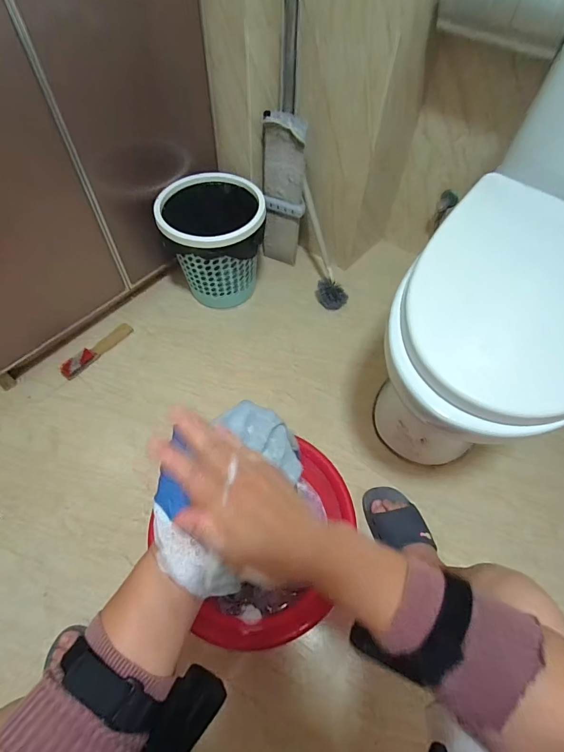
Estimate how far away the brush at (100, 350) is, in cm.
102.4
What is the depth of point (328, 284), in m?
1.044
